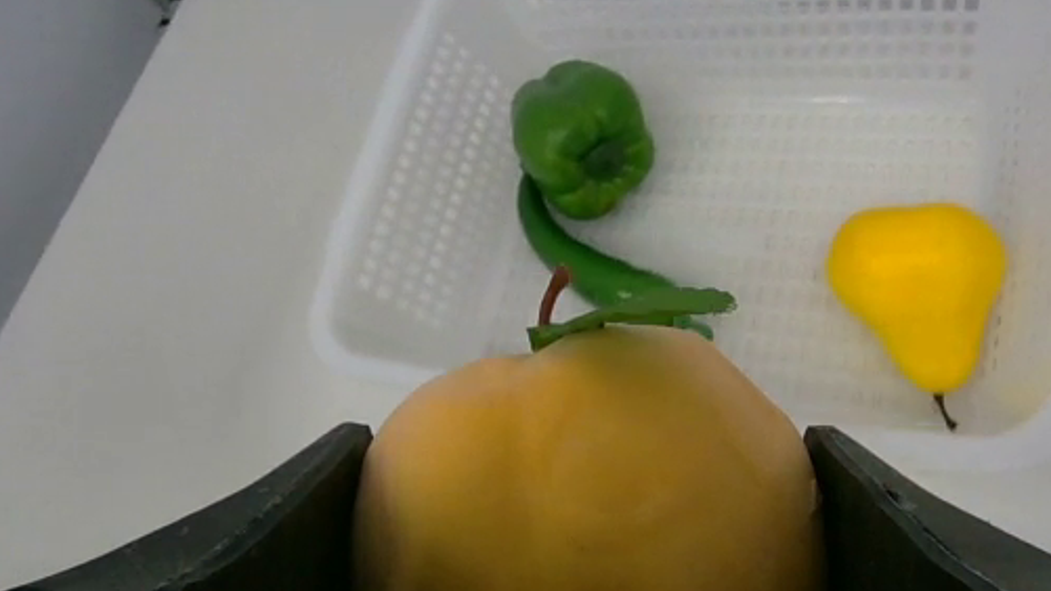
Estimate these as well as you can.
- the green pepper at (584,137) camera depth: 44.0 centimeters
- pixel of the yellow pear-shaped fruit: (919,283)
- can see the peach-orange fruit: yes
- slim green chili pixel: (605,267)
